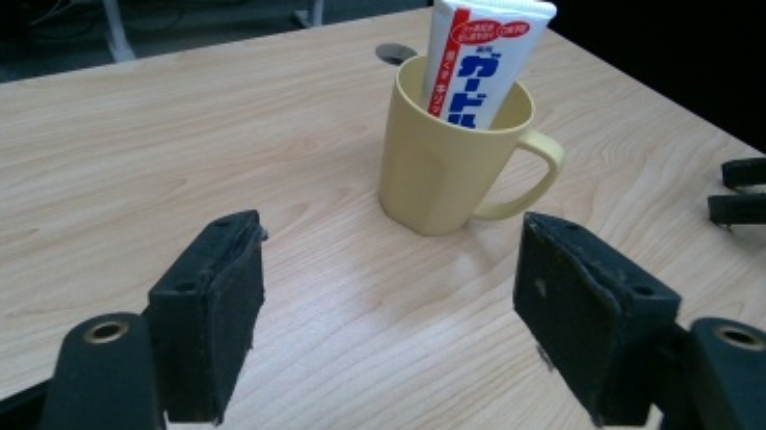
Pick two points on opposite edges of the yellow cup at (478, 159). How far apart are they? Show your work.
True size ≈ 10.7 cm
Endpoints: (386, 136), (555, 178)
Size in the image = √((555 - 386)² + (178 - 136)²) = 174 px
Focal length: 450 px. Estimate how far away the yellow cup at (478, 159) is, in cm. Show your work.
Distance from the camera = focal length · true size / size in the image = 450 · 10.7 / 174 = 27.7 cm
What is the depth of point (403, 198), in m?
0.311
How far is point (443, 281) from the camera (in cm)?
30.3
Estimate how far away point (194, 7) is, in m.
1.846
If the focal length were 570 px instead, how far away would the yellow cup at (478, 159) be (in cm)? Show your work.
Distance from the camera = focal length · true size / size in the image = 570 · 10.7 / 174 = 35.1 cm
